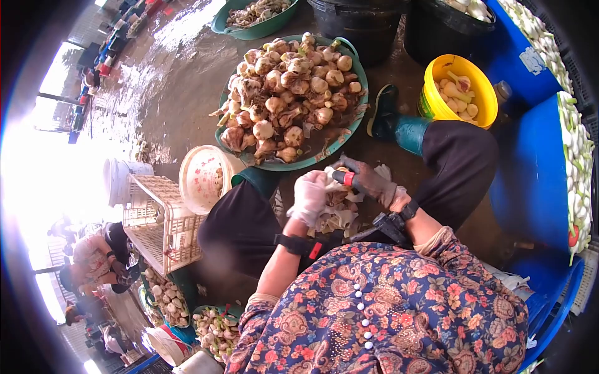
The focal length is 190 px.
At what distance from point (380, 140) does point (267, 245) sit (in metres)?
0.546

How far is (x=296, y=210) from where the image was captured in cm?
38.2

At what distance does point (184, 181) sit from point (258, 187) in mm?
364

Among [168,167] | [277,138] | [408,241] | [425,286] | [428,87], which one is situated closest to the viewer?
[425,286]

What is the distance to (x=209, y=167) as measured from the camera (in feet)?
2.465

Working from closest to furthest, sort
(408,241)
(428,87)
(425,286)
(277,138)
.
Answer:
(425,286) < (408,241) < (428,87) < (277,138)

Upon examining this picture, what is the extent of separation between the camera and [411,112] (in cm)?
65.4

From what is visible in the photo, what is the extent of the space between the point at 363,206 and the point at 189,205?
2.138 ft

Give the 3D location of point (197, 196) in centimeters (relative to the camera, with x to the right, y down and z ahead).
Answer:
(-47.2, 1.7, 68.2)

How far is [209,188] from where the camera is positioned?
0.770m

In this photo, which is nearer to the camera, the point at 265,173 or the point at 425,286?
the point at 425,286

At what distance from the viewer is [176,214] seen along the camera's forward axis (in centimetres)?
63.8

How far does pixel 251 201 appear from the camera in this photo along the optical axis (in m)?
0.499

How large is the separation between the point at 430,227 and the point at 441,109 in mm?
354

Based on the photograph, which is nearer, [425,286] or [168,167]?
[425,286]

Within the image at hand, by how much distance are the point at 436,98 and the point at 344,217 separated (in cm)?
50.6

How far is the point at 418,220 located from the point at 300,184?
0.250m

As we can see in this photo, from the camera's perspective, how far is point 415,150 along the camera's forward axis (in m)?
0.493

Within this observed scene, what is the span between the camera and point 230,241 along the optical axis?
0.410m

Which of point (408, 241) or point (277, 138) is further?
point (277, 138)

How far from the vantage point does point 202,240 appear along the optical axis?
0.409 m

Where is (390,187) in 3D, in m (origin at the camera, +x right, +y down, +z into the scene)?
(0.146, -0.009, 0.344)

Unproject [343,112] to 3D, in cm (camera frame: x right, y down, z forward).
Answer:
(9.3, -24.9, 56.2)
